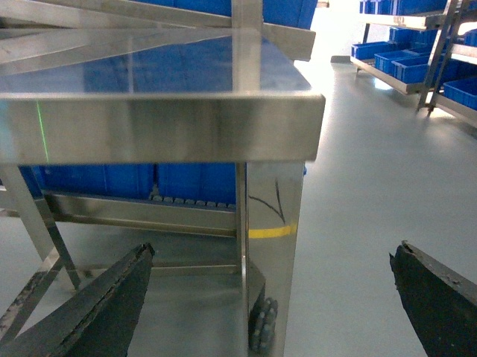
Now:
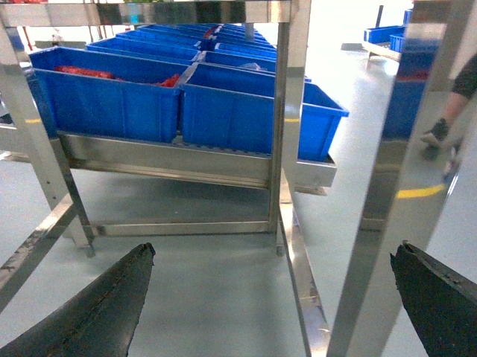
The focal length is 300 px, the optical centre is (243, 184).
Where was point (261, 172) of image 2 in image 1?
[229, 223]
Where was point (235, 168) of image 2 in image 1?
[205, 220]
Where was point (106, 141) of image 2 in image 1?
[88, 199]
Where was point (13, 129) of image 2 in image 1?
[3, 191]
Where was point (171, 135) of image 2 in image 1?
[148, 191]
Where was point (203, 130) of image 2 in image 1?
[176, 186]
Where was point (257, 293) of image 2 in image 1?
[223, 335]
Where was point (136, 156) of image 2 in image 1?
[116, 211]
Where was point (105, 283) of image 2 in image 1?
on the gripper
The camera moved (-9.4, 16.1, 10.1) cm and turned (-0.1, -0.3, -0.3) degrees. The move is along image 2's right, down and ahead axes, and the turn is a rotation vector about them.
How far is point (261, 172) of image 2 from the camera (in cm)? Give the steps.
In image 1: (229, 223)
Lens distortion: small
With the camera's turn undone = (229, 223) rotated by (0.1, 0.3, 0.3) degrees = (230, 222)
Disparity in y = 222 - 172 = 50 px
Pixels from centre = 222 - 184 = 38 px
Depth = (focal length · move down - pixels from centre · move ahead) / disparity = (300 · 16.1 - 38 · 10.1) / 50 = (4830 - 383.8) / 50 = 4446.2 / 50 = 88.9 cm
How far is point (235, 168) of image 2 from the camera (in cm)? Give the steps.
In image 1: (205, 220)
Lens distortion: small
With the camera's turn undone = (205, 220) rotated by (0.1, 0.3, 0.3) degrees = (206, 219)
Disparity in y = 219 - 168 = 51 px
Pixels from centre = 219 - 184 = 35 px
Depth = (focal length · move down - pixels from centre · move ahead) / disparity = (300 · 16.1 - 35 · 10.1) / 51 = (4830 - 353.5) / 51 = 4476.5 / 51 = 87.8 cm
